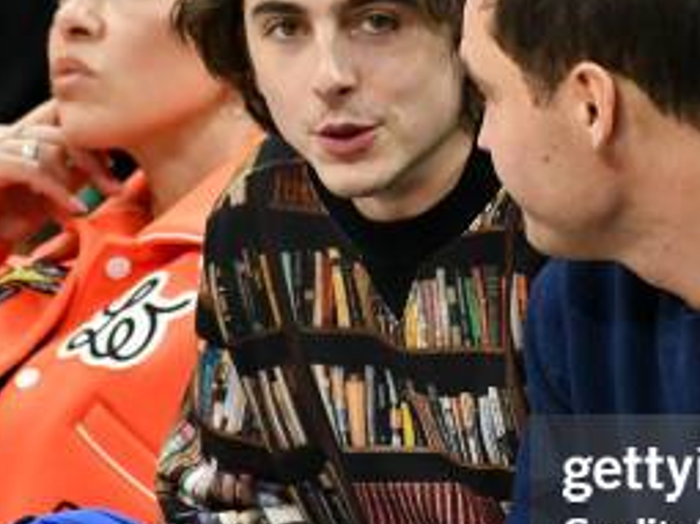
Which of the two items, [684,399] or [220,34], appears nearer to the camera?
[684,399]

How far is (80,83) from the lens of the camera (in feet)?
26.1

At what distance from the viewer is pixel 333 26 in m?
7.15

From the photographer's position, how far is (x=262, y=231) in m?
7.29

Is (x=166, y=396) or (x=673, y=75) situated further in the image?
(x=166, y=396)

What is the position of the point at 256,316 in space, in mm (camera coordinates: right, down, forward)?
(-94, 55, 7246)

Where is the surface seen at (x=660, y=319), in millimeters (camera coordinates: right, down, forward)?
(277, 52, 6417)

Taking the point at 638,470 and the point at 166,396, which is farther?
the point at 166,396

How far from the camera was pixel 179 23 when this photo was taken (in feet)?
24.8

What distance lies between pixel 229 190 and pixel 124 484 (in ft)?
1.29

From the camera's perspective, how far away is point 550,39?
621cm

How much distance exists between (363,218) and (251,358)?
188 millimetres

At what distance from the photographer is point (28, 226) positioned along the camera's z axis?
8213 millimetres

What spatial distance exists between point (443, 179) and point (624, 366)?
2.41 ft

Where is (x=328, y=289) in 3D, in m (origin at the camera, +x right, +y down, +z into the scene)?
(-0.02, 0.03, 7.18)

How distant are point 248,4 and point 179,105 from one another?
0.63 meters

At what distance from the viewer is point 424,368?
7.03 m

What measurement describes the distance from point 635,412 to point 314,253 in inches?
33.2

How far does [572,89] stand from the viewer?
20.4 feet

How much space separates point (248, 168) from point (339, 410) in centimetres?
42

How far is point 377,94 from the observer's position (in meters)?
7.08
